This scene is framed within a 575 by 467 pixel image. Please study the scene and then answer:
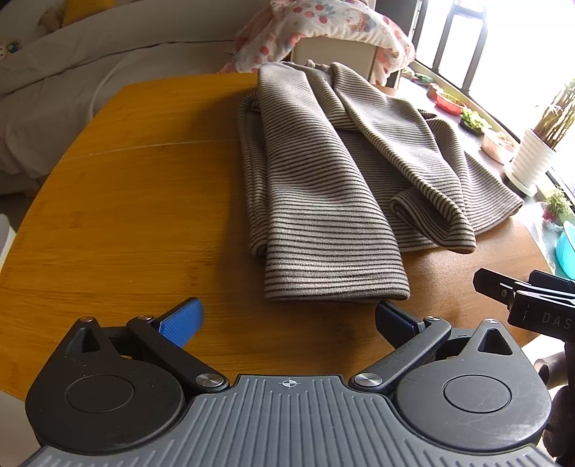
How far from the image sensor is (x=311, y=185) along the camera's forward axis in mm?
199

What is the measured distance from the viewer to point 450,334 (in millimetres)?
83

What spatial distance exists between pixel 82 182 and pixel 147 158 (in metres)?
0.08

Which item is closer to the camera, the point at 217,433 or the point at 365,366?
the point at 217,433

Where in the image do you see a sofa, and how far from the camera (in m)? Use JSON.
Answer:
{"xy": [90, 72], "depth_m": 0.700}

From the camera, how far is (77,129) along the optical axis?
626 mm

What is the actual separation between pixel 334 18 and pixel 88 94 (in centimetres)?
76.5

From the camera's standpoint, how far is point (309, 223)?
0.557ft

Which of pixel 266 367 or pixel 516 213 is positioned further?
pixel 516 213

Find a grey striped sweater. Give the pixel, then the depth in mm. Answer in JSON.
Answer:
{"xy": [323, 187], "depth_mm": 195}

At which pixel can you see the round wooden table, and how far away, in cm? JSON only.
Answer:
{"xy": [144, 201], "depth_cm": 20.7}

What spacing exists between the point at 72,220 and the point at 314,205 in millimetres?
213

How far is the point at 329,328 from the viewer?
0.516 ft

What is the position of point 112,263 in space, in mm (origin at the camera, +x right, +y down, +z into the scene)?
(-128, 19, 166)

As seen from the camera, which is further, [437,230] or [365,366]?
[437,230]

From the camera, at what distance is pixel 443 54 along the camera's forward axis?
231.7 cm

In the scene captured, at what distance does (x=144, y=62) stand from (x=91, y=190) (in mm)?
816

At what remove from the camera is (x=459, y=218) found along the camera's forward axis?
0.17 metres

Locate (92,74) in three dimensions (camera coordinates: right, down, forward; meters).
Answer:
(-0.751, -0.626, 0.677)

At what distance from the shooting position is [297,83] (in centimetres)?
27.0
